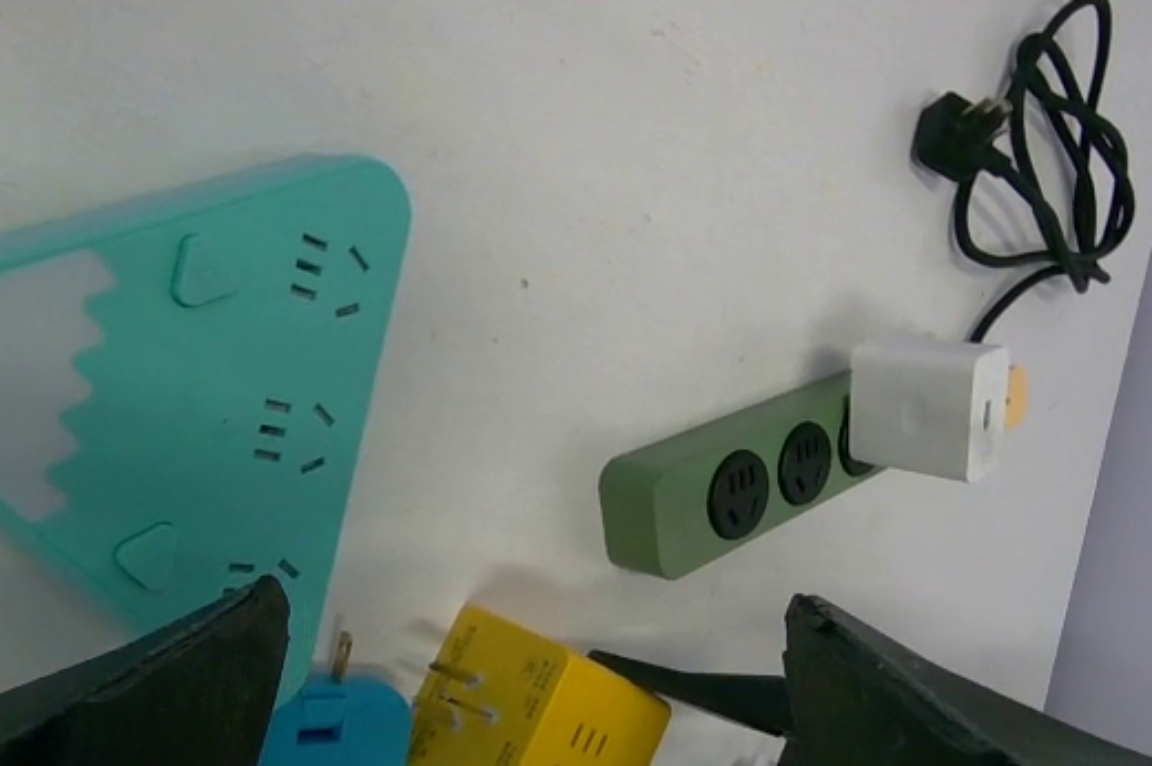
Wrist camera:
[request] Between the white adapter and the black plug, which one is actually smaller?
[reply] The black plug
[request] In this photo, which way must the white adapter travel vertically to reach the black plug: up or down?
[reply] Up
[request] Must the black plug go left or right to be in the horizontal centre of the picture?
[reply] Left
